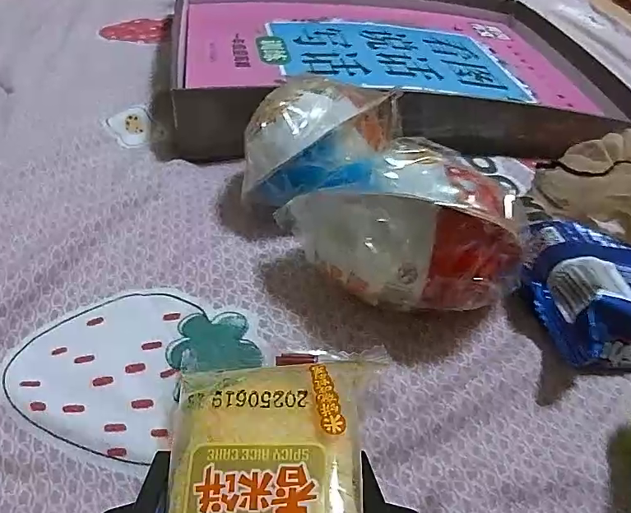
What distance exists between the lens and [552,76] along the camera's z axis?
357mm

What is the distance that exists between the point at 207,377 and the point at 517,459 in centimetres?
8.9

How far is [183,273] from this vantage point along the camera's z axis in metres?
0.166

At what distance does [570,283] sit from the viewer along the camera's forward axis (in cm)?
15.4

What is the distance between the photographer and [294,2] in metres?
0.394

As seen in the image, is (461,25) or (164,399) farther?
(461,25)

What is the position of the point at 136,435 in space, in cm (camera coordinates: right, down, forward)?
(-4.6, 4.5, 11.9)

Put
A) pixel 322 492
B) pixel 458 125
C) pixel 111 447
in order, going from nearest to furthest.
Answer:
pixel 322 492
pixel 111 447
pixel 458 125

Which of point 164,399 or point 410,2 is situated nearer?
point 164,399

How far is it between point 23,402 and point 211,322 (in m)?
0.062

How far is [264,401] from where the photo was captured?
0.103 metres

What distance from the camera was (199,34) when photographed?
1.083 ft

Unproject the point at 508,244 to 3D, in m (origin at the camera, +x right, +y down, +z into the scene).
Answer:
(0.056, -0.005, 0.141)

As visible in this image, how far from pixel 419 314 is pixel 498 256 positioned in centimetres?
3.5

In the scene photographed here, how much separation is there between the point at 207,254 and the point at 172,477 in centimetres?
9.5

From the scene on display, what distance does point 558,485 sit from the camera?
0.122 metres

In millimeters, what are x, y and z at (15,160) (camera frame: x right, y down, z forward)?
(-137, -50, 204)

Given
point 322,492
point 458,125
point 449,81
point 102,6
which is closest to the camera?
point 322,492

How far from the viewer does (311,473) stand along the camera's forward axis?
0.090 m

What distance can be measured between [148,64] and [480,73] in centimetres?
22.3

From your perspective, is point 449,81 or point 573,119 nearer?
point 573,119

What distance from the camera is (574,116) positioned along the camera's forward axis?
0.251 meters

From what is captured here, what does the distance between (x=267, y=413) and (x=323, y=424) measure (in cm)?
1.2
